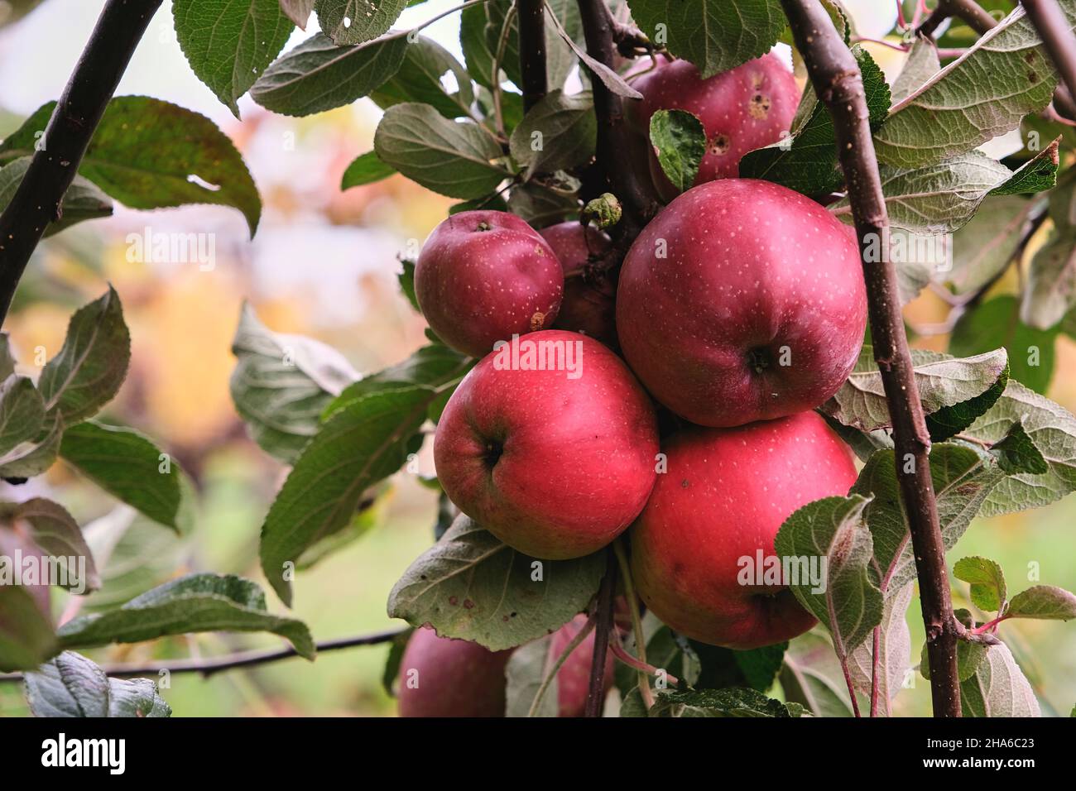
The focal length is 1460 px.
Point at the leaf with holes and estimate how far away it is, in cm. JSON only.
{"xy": [492, 589], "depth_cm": 46.6}
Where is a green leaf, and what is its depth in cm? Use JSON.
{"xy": [186, 615], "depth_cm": 43.4}
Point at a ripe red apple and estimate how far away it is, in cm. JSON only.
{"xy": [742, 304], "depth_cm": 41.8}
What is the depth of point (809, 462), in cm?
43.8
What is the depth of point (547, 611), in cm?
46.0
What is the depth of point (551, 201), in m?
0.488
